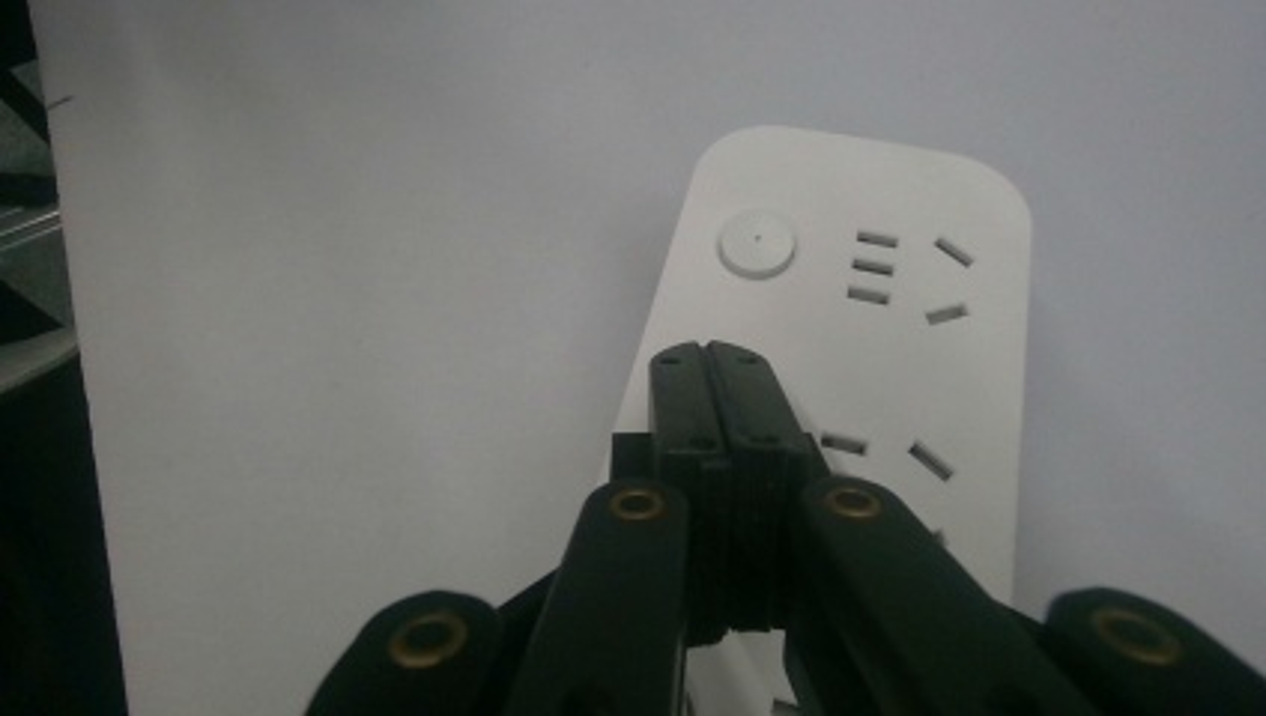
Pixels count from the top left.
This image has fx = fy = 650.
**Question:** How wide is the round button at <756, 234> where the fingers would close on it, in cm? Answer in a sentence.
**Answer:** The width across the round button at <756, 234> works out to 1.4 cm.

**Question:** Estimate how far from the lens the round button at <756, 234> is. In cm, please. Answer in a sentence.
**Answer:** The camera sees the round button at <756, 234> at a depth of 12.7 cm.

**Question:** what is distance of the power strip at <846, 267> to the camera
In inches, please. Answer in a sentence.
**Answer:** The depth of the power strip at <846, 267> is 4.9 in.

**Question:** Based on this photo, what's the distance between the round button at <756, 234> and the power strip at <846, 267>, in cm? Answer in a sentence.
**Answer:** The distance of the round button at <756, 234> from the power strip at <846, 267> is about 1.8 cm.

